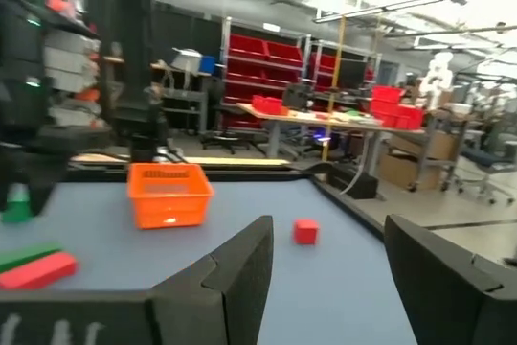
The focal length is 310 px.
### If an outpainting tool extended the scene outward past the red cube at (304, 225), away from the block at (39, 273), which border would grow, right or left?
right

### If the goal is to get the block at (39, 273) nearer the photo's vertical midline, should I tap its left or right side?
left

